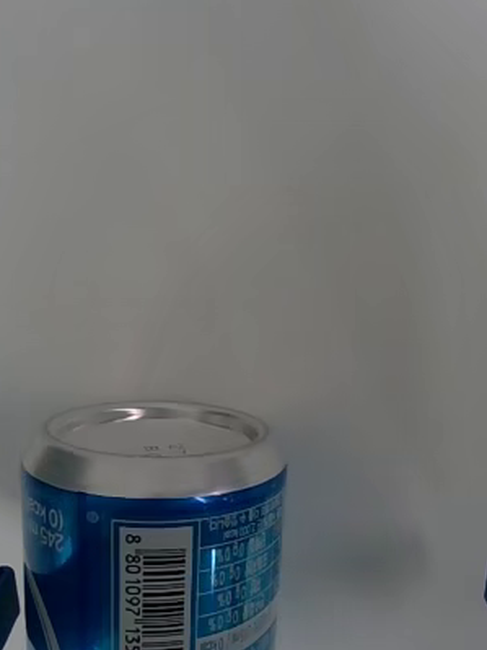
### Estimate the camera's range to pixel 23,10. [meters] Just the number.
0.152

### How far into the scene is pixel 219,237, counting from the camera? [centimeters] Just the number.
15.0

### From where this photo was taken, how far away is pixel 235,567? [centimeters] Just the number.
11.0

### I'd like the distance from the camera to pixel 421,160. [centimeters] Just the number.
14.2

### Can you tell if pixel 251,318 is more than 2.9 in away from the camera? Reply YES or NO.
YES

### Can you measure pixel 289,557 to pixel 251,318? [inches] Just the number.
2.3

